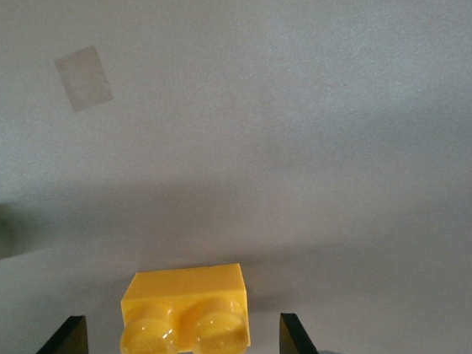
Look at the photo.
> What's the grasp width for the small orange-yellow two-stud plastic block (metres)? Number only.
0.059
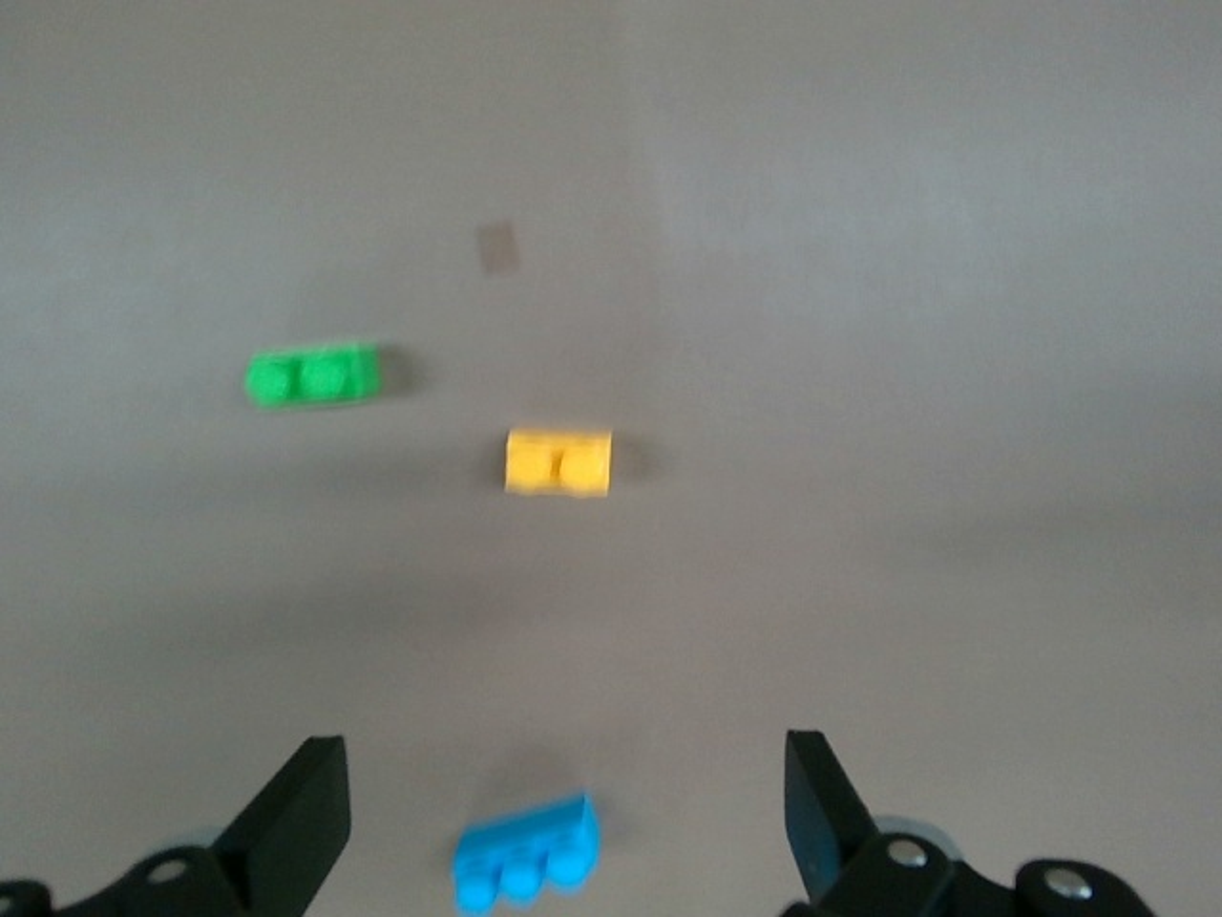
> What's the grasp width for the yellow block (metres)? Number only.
0.038
